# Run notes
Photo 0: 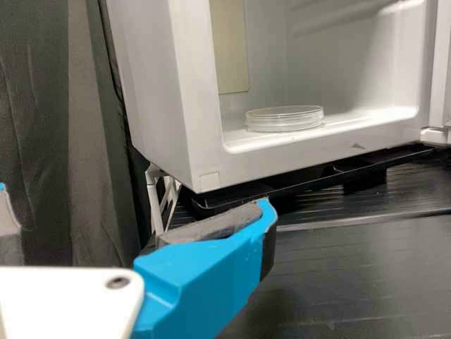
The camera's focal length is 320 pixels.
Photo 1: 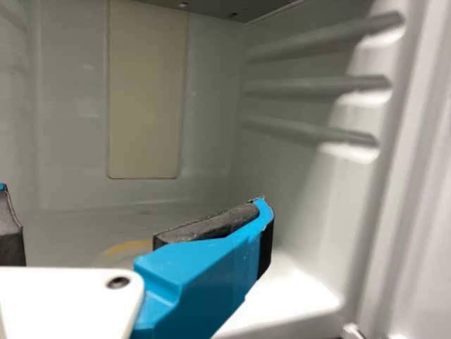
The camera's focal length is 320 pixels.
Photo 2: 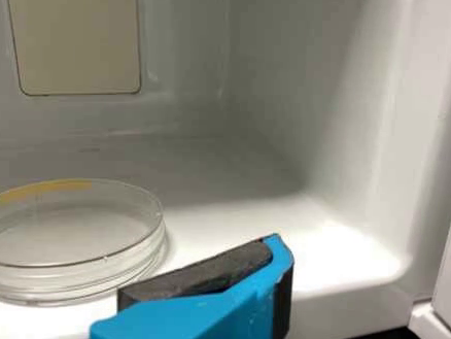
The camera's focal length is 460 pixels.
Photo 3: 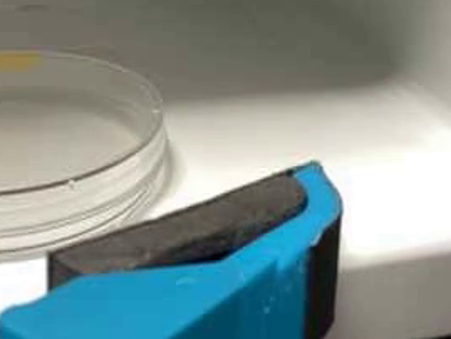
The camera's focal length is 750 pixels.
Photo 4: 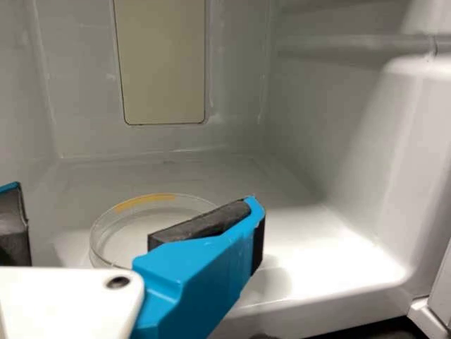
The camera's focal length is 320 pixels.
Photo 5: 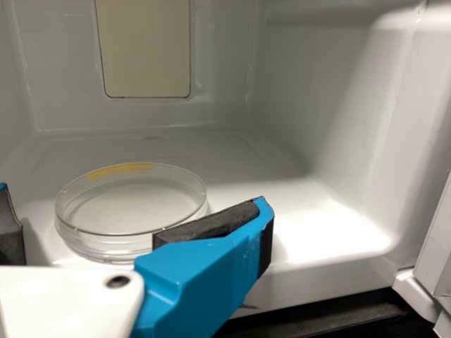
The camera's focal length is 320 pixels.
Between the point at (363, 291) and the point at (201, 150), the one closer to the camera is the point at (363, 291).
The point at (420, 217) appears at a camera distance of 19.7 centimeters.
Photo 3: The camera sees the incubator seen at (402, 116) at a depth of 29.0 centimeters.
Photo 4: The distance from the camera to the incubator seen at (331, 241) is 25.8 centimeters.
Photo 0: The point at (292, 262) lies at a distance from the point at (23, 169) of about 67.6 centimeters.
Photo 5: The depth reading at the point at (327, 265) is 19.7 centimeters.
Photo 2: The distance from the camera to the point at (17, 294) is 20.1 centimeters.
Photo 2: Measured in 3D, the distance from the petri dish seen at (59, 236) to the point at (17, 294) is 5.3 centimeters.
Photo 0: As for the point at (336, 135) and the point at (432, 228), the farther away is the point at (336, 135).
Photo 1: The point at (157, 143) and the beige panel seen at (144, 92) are 7.7 centimeters apart.
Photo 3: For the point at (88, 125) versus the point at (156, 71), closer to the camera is the point at (88, 125).
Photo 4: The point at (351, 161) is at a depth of 27.4 centimeters.
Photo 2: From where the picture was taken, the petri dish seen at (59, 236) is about 25.1 centimeters away.
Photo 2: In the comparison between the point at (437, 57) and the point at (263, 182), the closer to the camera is the point at (437, 57).
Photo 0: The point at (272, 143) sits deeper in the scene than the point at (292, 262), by 7.6 centimeters.
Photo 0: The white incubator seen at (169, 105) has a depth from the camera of 29.6 centimeters.
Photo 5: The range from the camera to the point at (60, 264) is 18.3 centimeters.
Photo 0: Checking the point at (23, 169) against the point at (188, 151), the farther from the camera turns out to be the point at (23, 169).
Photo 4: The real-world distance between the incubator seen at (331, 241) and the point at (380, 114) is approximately 10.5 centimeters.
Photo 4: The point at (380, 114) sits 23.7 centimeters from the camera.
